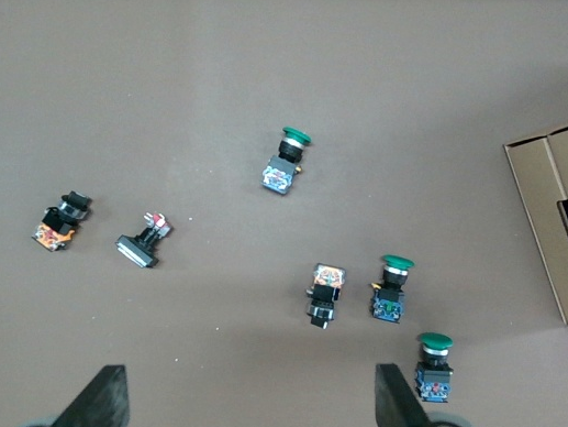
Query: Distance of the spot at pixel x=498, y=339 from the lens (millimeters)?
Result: Approximately 534 millimeters.
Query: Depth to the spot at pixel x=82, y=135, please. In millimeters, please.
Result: Looks like 548 millimeters.
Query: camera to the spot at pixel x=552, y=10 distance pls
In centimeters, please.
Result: I'd say 54.0 centimeters.
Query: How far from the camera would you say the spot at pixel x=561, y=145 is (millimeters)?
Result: 434 millimeters.
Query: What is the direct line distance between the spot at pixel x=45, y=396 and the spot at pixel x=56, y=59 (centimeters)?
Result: My estimate is 43.9 centimeters.
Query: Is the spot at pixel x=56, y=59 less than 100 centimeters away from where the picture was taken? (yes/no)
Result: Yes
